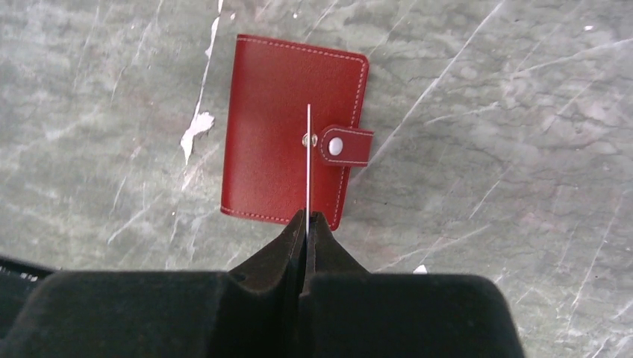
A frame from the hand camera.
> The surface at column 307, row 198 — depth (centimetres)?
Roughly 19.3 cm.
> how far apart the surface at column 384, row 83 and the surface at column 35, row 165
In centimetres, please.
Roughly 22.9 cm.
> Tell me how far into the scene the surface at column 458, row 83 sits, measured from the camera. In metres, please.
Roughly 0.198 m.
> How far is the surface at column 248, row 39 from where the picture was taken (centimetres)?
Roughly 17.7 cm.
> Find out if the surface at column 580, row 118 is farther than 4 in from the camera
Yes.
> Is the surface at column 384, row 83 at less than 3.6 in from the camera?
No.
